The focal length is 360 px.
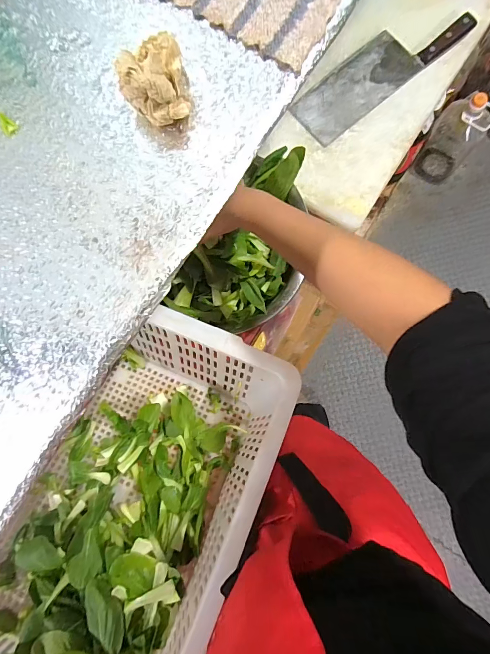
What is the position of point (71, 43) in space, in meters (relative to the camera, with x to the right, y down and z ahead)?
(-0.106, -0.173, 0.217)

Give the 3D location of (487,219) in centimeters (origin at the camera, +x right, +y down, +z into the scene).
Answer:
(96.8, -42.8, 142.3)

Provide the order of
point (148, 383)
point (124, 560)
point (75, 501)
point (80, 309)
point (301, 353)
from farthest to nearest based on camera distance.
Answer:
point (301, 353) > point (148, 383) > point (75, 501) > point (124, 560) > point (80, 309)

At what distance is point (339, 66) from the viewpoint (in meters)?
0.672

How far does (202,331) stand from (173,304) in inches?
3.13

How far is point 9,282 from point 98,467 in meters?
0.484

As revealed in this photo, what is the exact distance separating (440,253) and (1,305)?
1.601 m

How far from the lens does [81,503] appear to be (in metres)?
0.555

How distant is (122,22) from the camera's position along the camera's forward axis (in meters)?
0.214

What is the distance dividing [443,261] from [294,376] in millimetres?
1282

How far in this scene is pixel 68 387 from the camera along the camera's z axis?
0.191m

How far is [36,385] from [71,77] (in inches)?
7.16

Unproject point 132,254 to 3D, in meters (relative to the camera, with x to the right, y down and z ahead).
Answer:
(-0.061, -0.040, 0.194)

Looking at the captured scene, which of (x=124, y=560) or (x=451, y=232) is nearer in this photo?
(x=124, y=560)

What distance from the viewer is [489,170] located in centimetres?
136.0

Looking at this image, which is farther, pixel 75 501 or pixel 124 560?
pixel 75 501

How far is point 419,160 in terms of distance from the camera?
135.4 cm

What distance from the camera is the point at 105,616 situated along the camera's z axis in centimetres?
46.5

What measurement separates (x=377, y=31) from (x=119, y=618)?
104.6 centimetres

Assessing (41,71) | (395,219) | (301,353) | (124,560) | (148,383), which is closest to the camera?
(41,71)

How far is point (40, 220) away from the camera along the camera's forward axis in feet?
0.669

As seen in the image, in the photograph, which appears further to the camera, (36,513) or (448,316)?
(36,513)

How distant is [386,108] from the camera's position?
2.154ft
